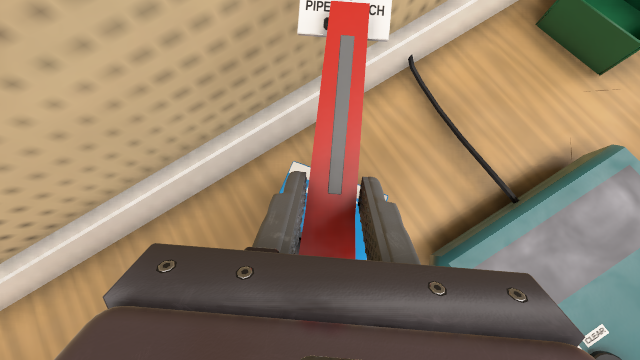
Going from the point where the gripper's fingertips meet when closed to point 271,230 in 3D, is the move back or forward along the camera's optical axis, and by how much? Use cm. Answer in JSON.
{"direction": "back", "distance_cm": 5.9}

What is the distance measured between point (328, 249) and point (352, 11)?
0.14m

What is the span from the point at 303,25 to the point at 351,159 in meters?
0.09

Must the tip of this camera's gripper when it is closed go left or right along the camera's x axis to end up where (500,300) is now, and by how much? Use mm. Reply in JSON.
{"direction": "right", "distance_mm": 38}

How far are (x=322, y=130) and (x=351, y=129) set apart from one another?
0.02 metres

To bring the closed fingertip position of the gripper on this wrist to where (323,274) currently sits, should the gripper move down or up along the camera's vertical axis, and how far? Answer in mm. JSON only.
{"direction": "down", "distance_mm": 20}

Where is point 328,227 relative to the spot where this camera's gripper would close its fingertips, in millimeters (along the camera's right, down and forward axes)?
(-3, 22, -12)

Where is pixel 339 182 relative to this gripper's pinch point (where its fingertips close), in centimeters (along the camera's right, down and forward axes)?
(0.3, -0.4, -1.3)

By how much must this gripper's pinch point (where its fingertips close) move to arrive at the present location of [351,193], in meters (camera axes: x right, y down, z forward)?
(0.010, 0.003, -0.012)

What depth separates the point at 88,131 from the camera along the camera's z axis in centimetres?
22.6

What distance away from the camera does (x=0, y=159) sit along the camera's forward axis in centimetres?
20.5

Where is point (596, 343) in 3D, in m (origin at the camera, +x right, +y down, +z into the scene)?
(0.270, 0.160, 0.257)

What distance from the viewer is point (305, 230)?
15.2 centimetres

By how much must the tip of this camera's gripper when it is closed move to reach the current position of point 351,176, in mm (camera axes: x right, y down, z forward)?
(10, -7, -13)

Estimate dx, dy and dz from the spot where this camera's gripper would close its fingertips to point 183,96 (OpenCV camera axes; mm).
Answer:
(-137, -84, 85)

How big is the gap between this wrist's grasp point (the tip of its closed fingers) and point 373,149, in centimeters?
23.7

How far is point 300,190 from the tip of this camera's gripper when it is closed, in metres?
0.03

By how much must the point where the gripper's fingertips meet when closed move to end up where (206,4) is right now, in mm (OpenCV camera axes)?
(-90, -132, 26)

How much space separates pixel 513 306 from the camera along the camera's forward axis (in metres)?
0.07

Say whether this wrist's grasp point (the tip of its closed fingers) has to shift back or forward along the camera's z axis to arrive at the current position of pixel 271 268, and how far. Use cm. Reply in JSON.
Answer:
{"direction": "back", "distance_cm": 9.3}
